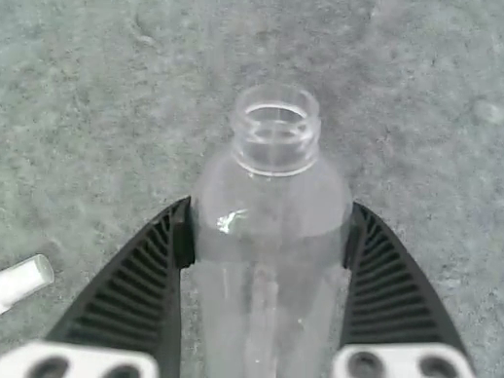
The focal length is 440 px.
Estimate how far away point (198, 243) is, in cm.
12.8
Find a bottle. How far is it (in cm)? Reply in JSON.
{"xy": [245, 248], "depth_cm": 12.1}
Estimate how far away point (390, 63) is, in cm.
29.7
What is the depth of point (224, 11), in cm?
30.1
